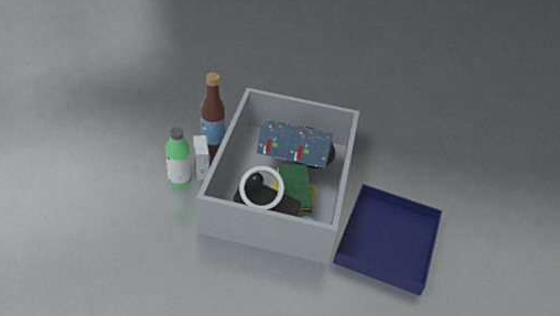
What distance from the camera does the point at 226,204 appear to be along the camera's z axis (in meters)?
1.104

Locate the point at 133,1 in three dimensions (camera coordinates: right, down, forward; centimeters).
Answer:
(-52.3, -56.0, 188.9)

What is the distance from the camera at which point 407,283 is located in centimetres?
111.6

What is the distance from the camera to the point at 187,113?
1.480m

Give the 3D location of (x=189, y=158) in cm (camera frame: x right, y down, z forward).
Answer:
(-21.3, 0.0, 123.9)

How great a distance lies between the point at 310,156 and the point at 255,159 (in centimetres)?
20.3

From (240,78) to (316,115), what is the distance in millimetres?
342

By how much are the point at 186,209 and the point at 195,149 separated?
14.4cm

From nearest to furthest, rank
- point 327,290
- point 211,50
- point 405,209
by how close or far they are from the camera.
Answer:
point 327,290 → point 405,209 → point 211,50

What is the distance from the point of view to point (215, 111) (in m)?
1.271

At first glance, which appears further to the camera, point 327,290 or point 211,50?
point 211,50

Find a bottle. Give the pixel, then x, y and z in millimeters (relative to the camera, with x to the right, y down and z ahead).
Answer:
[178, 159], at (-234, 3, 1215)

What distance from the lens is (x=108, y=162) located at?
1.323 metres

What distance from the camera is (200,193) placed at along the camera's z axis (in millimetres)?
1119

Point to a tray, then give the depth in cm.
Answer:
(389, 239), 122.3 cm

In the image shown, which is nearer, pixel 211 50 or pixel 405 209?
pixel 405 209

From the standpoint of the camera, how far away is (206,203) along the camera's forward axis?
111.3 centimetres

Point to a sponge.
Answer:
[297,183]

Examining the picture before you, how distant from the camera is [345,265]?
115.6 cm

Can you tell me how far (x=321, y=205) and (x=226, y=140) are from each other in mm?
276
